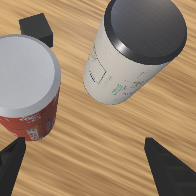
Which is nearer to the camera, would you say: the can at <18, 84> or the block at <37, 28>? The can.
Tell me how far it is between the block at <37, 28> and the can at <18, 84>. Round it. 15cm.
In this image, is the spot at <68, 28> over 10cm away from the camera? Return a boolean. True
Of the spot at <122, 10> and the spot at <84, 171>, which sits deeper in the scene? The spot at <84, 171>.
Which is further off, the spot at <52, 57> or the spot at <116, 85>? The spot at <116, 85>.
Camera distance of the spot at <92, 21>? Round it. 31cm.
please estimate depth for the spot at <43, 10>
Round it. 30cm.
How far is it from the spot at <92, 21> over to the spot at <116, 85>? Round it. 13cm.
